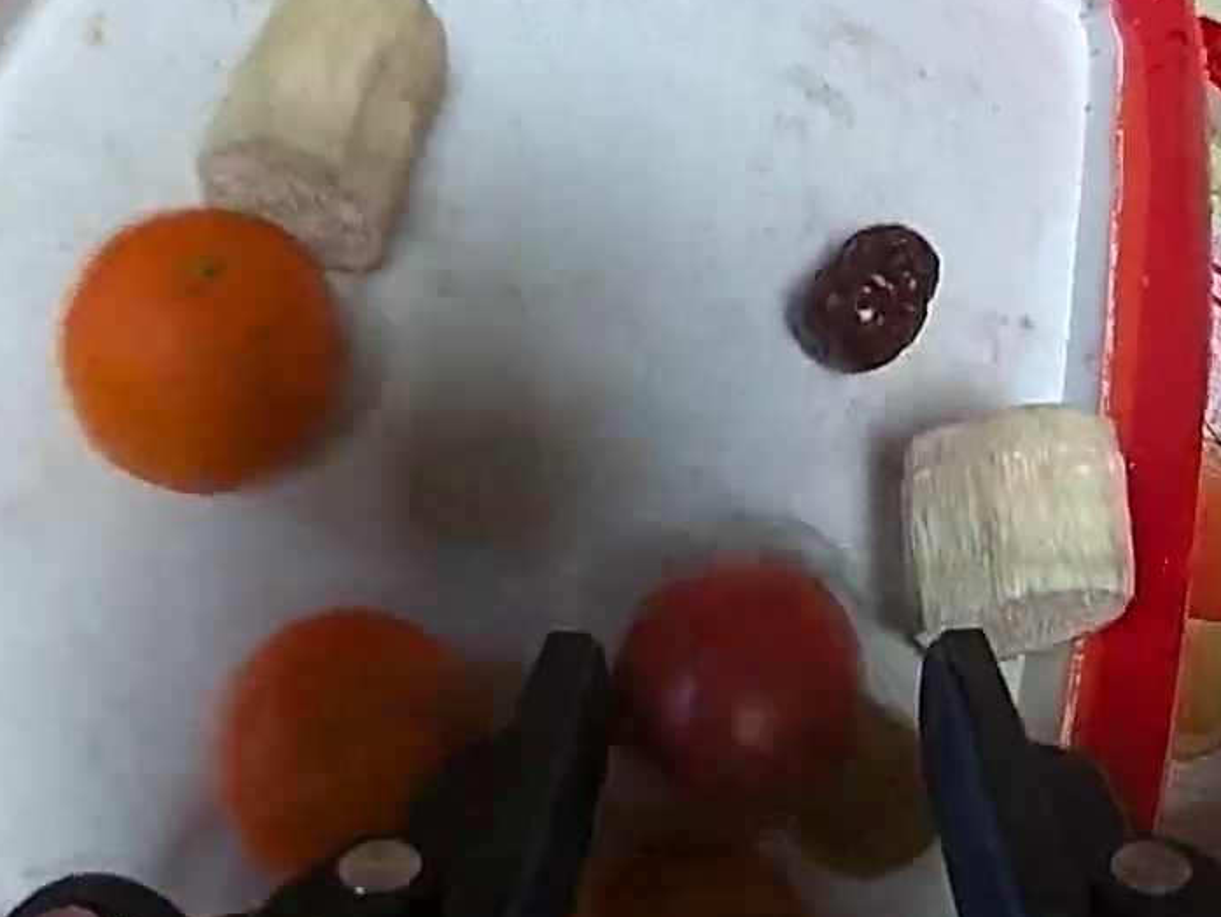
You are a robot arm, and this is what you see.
The dark red date would end up on which side, right or left, if the picture were turned through 180°?
a) left
b) right
a
On a centred gripper, which side is a bumper pad against the dark red date least needed, right or left?
a) right
b) left
b
